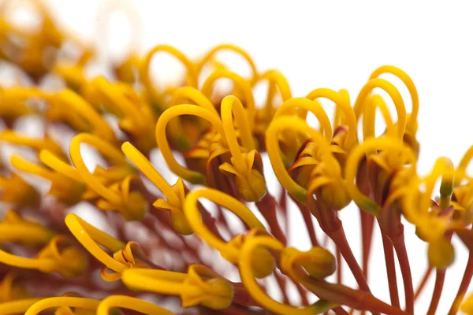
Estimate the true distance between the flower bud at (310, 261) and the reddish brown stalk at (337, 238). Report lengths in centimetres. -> 0.5 centimetres
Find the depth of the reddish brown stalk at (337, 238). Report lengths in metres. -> 0.099 metres
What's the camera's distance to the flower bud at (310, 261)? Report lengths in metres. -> 0.096 metres
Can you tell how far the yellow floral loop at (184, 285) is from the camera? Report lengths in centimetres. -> 9.4 centimetres
